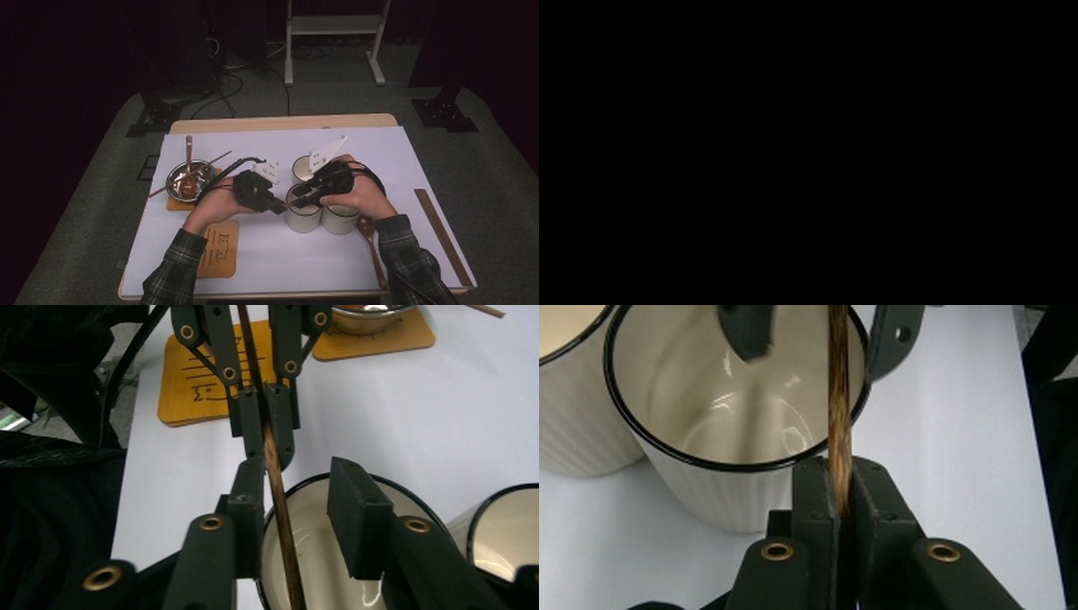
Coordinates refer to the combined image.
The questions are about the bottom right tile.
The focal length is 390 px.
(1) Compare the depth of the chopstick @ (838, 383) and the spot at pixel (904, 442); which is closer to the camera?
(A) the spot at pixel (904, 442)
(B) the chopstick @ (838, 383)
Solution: (B) the chopstick @ (838, 383)
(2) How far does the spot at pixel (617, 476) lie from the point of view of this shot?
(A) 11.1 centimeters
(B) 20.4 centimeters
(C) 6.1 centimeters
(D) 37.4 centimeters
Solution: (B) 20.4 centimeters
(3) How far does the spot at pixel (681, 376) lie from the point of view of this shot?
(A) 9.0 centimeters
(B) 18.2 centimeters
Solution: (B) 18.2 centimeters
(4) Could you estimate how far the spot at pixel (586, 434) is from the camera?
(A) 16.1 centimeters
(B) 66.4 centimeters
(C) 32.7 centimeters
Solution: (A) 16.1 centimeters
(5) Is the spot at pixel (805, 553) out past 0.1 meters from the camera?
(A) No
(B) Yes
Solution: (A) No
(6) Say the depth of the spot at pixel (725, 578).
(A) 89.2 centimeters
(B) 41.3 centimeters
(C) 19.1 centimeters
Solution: (C) 19.1 centimeters
